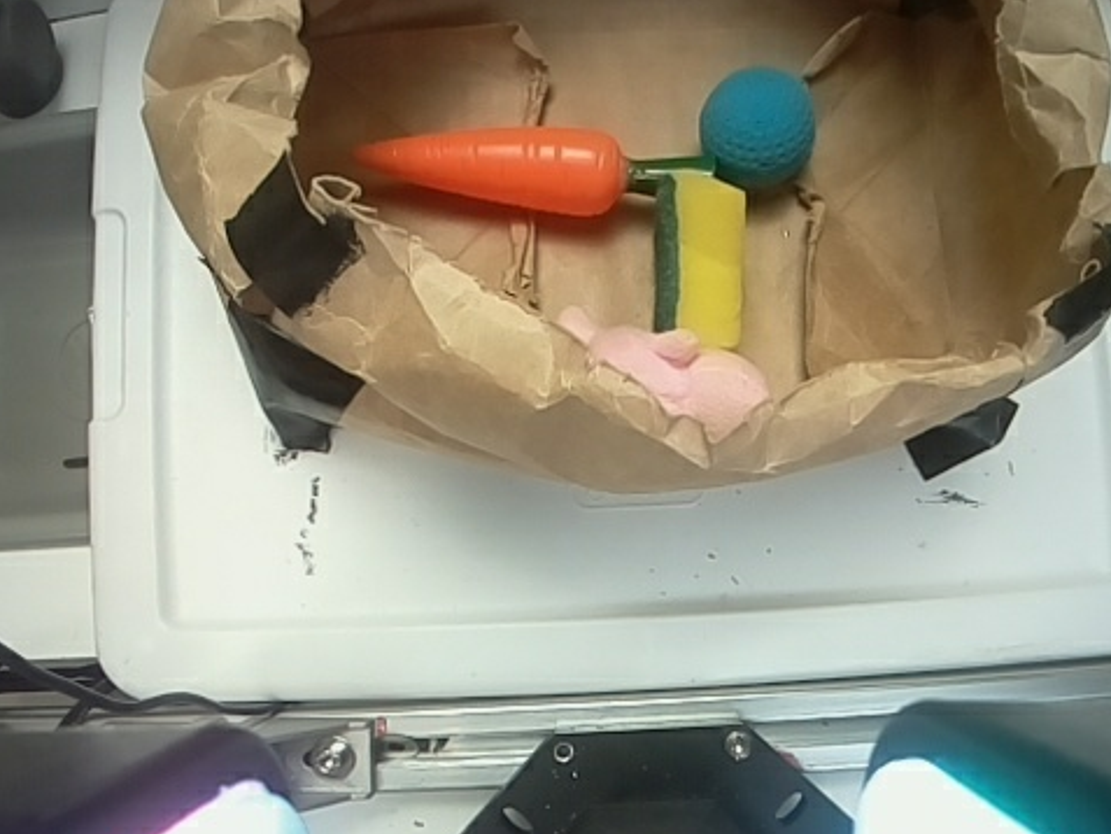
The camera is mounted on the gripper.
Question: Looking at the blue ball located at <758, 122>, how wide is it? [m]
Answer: 0.04 meters

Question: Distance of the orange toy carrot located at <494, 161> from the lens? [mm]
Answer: 265 millimeters

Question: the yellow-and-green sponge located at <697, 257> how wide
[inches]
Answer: 1 inch

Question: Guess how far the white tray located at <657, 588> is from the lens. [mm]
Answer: 281 millimeters

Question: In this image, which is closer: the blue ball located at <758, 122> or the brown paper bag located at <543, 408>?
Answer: the brown paper bag

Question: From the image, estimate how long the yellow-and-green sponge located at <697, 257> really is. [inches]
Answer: 2 inches

